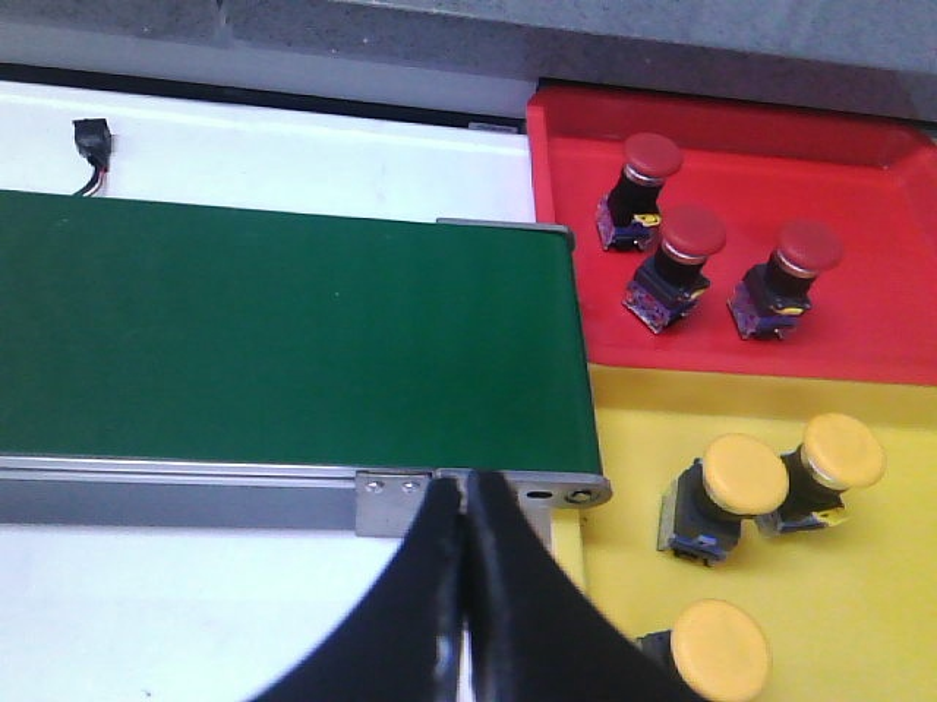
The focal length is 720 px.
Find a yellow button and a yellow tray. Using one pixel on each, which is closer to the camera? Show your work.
Yellow button: at (721, 650), depth ~ 27.0 cm
Yellow tray: at (841, 598), depth ~ 36.6 cm
Comparison: 27.0 < 36.6
Closer to the camera: yellow button
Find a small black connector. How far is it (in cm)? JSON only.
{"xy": [92, 135], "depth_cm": 48.5}
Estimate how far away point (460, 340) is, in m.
0.35
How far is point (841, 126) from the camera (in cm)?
54.9
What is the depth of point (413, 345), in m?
0.35
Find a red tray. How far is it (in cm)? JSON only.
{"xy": [766, 167], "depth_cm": 56.7}
